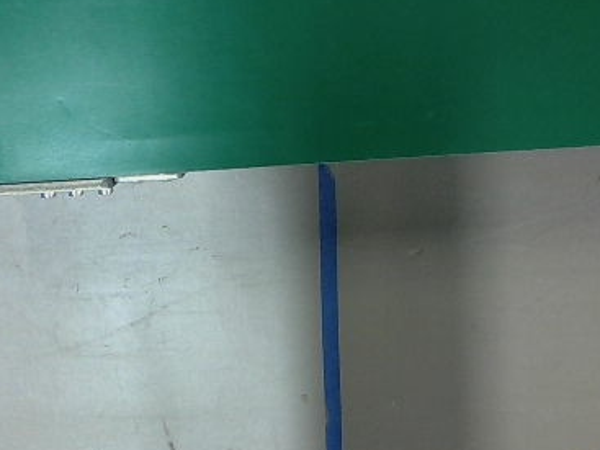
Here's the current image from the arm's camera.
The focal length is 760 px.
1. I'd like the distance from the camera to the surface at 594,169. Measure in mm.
Approx. 445 mm.
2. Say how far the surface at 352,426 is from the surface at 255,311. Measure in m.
Approx. 0.096 m.
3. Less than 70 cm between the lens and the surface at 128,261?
Yes.
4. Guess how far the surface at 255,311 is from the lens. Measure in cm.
Approx. 45.8 cm.
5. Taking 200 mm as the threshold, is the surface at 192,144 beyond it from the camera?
Yes.
